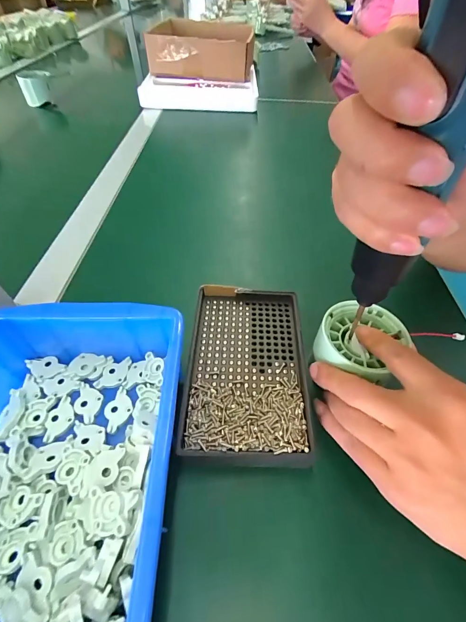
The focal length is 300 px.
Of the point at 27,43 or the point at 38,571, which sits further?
the point at 27,43

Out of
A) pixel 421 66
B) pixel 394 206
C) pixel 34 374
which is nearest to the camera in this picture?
pixel 421 66

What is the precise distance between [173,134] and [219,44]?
0.19 m

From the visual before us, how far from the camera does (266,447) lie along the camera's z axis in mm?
198

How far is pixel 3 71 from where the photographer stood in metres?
0.77

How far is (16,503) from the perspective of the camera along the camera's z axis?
0.620 feet

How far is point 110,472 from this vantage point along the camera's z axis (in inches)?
7.45

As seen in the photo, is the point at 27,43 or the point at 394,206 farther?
the point at 27,43

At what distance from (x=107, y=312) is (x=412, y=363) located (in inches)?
8.07

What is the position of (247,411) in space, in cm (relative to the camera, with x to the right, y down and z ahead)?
(1.1, 6.9, 21.5)

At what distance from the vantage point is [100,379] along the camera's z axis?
239mm

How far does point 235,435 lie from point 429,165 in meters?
0.18

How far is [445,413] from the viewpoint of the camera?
15.8 cm

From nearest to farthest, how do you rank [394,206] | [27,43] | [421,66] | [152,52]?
[421,66] → [394,206] → [152,52] → [27,43]

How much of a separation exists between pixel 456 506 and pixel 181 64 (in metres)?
0.79

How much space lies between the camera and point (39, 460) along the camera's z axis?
0.658 ft

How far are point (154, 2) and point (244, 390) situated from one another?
8.369 feet

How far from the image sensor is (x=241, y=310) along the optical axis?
0.28 meters

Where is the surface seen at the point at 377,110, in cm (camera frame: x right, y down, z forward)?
(5.1, -7.1, 9.8)

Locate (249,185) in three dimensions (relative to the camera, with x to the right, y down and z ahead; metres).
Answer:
(0.040, -0.301, 0.687)

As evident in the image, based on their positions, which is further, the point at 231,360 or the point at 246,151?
the point at 246,151

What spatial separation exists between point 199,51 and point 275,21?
86.8 cm

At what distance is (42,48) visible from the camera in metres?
0.93
